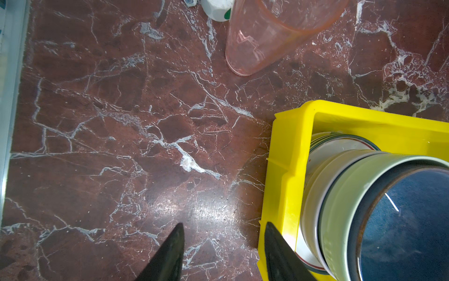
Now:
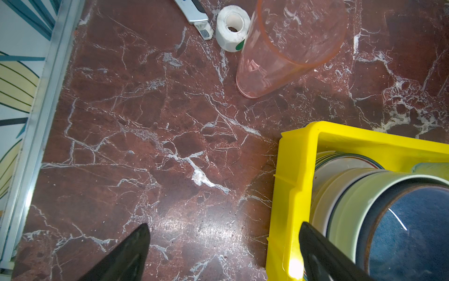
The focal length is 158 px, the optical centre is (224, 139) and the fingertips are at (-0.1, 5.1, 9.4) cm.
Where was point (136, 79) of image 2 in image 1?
[111, 55]
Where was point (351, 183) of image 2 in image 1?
[347, 166]
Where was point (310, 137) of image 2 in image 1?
[305, 118]
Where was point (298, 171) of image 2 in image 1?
[292, 155]
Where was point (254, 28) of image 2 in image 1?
out of view
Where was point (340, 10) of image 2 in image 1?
out of view
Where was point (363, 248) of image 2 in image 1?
[355, 234]
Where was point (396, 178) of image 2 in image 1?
[395, 161]
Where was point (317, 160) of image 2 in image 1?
[312, 142]
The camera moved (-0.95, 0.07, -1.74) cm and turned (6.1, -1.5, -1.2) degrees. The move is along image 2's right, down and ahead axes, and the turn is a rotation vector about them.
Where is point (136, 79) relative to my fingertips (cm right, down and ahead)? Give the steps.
Match in image 1: (111, 55)
Lens distortion: small, but non-square pixels can throw off triangulation
Estimated depth ≈ 24.7 cm
Right of the camera ≈ -13.7 cm
Down from the camera ≈ -8.8 cm
From the fingertips = (right, down, depth) - fingertips = (-13.7, -8.8, 24.7) - (-0.1, 5.1, 9.4) = (-13.6, -13.9, 15.3) cm
Between the fingers? no
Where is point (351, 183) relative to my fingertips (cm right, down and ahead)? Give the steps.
Match in image 1: (347, 166)
Lens distortion: small
Without the rotation = (347, 166) rotated by (-6.1, 1.5, 1.2) degrees = (356, 187)
Parallax in x = 356 - 351 = 5 px, too small to triangulate
Estimated depth ≈ 18.0 cm
Right of the camera ≈ 14.5 cm
Down from the camera ≈ 4.7 cm
From the fingertips = (right, down, depth) - fingertips = (14.5, 4.7, 18.0) - (-0.1, 5.1, 9.4) = (14.6, -0.4, 8.6) cm
Between the fingers? no
